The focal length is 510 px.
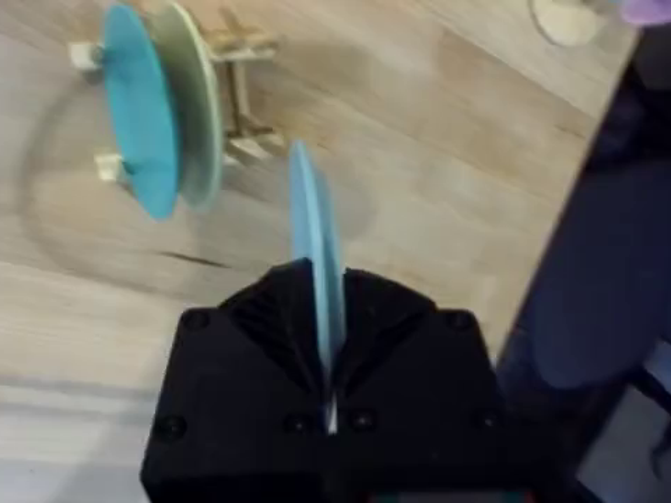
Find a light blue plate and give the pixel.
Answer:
[319,266]

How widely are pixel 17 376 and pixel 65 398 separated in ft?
0.120

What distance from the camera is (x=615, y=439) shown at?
211.3 cm

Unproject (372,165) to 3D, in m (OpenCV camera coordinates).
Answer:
(0.030, -0.071, 0.419)

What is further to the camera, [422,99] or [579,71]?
[579,71]

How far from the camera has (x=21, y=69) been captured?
11.84 inches

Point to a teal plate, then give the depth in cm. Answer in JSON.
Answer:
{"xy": [139, 129], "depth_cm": 28.2}

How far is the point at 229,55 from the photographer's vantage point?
332 mm

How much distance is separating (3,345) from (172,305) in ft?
0.371

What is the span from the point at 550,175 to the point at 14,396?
493mm

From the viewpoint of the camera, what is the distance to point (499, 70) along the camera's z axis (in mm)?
444

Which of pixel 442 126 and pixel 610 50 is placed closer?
pixel 442 126

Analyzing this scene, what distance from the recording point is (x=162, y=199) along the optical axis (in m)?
0.271

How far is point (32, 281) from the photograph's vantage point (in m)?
0.338

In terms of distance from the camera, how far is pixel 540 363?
1.154m

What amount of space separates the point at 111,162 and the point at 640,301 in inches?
49.88

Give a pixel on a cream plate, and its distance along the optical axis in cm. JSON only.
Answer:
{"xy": [195, 118], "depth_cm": 25.3}

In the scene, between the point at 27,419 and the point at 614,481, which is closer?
the point at 27,419

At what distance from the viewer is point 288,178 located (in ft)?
1.283

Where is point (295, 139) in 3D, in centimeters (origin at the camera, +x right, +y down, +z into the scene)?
(-3.0, -8.5, 38.5)
